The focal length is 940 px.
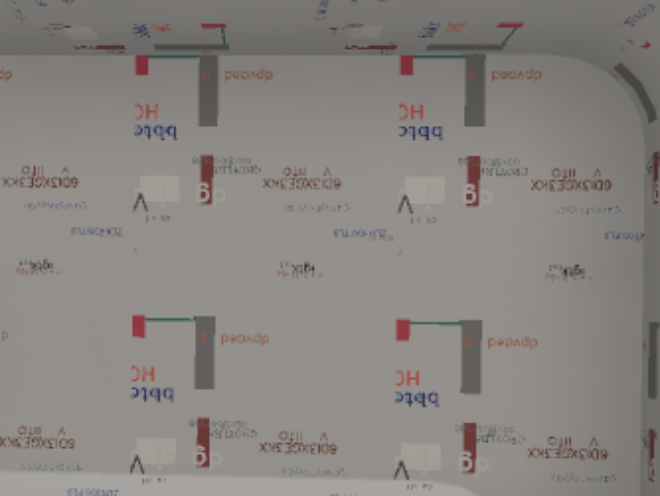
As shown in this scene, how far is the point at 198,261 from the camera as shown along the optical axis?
287 mm

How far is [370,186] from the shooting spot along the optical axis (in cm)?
29.2

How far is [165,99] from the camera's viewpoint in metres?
0.290

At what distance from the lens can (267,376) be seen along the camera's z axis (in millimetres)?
286

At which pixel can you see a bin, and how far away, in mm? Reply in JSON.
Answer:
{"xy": [228, 315], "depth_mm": 286}

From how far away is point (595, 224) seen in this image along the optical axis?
296 millimetres

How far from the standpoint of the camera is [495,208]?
295 mm

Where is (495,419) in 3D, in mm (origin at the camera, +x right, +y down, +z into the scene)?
(50, 52, 289)

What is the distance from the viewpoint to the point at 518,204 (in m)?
0.295

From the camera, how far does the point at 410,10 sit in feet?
0.839

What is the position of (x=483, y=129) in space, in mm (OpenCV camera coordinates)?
(46, -35, 296)
